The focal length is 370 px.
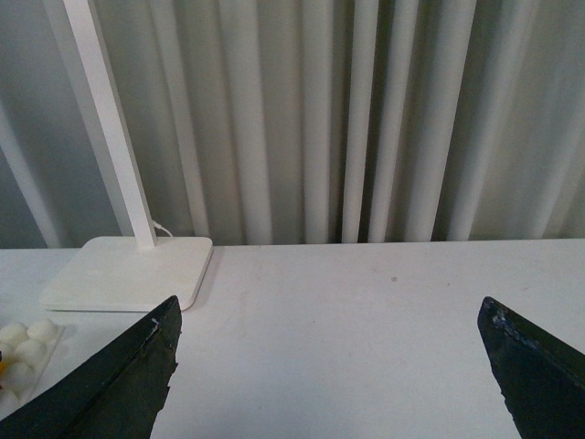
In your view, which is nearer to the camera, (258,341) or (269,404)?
(269,404)

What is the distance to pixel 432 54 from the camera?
19.54 inches

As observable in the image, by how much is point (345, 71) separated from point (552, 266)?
44.3cm

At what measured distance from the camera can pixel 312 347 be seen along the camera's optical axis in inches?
16.89

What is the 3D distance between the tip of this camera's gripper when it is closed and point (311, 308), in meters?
0.398

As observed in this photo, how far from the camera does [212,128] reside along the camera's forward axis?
0.575m

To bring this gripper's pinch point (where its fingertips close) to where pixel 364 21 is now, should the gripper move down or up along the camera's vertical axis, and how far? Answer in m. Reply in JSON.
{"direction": "up", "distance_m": 0.273}

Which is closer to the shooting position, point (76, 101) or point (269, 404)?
point (269, 404)

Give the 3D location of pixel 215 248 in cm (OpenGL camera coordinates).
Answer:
(-13.3, -4.2, -62.5)

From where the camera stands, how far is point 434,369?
0.402 m

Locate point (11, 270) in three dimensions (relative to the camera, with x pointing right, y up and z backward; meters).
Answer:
(-0.445, -0.073, -0.569)

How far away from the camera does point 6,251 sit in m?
0.616

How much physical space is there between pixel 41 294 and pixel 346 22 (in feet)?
1.789

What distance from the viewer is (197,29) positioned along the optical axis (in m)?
0.502

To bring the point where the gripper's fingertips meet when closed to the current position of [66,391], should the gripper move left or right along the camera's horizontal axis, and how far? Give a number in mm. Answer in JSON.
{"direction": "left", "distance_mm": 49}

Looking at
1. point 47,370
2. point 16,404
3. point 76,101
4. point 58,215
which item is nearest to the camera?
point 16,404

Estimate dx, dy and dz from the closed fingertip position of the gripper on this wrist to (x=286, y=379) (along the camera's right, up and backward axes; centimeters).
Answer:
(-1.5, -14.5, -29.1)

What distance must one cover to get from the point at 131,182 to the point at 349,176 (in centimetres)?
31.9

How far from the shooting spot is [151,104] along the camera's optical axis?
55.4 cm

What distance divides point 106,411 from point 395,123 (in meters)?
0.515

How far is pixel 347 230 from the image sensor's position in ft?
2.057

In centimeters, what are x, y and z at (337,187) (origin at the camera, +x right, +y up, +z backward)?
(7.4, 6.0, -60.5)

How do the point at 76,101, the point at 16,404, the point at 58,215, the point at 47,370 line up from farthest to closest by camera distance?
the point at 58,215, the point at 76,101, the point at 47,370, the point at 16,404

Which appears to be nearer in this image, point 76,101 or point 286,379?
point 286,379

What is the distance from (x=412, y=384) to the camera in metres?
0.384

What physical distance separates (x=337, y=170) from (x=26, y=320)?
1.593 feet

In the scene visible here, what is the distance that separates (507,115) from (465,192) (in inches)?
5.17
